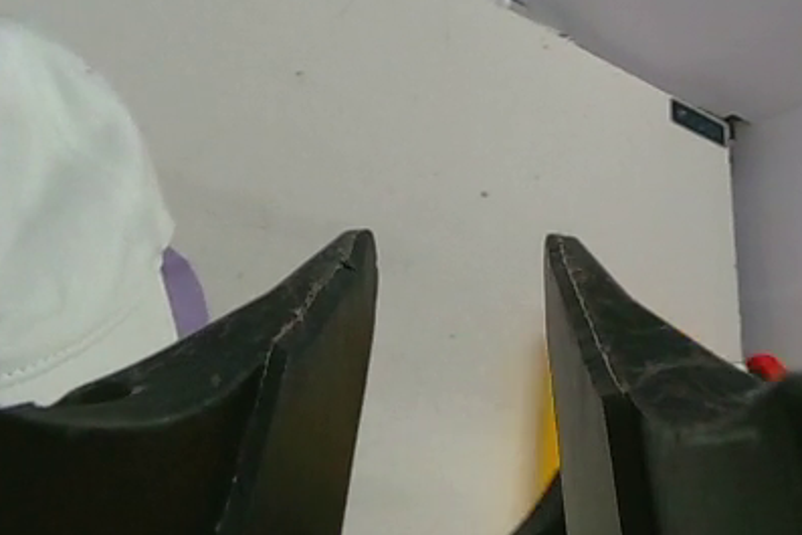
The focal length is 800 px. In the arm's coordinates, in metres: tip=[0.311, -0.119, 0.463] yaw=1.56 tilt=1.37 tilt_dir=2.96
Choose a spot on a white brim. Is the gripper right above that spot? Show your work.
White brim: at (142, 332)
Spot straight below the gripper: (2, 427)
Offset right in the image ≈ 0.005 m
Offset up in the image ≈ 0.020 m
Image right, in the arm's axes = (cos(yaw), sin(yaw)) = (cos(1.56), sin(1.56)) = (0.011, 1.000)
Image up, in the arm's axes = (-sin(yaw), cos(yaw)) = (-1.000, 0.011)
Move = offset right × image right + offset up × image up = 0.005 × (0.011, 1.000) + 0.020 × (-1.000, 0.011) = (-0.020, 0.005) m
New position = tip + move = (0.311, -0.119) + (-0.020, 0.005) = (0.291, -0.114) m
Length of the move = √((-0.020)² + 0.005²) = 0.021 m
Lined up (within 0.02 m)? 0.021 ≥ 0.02, so no
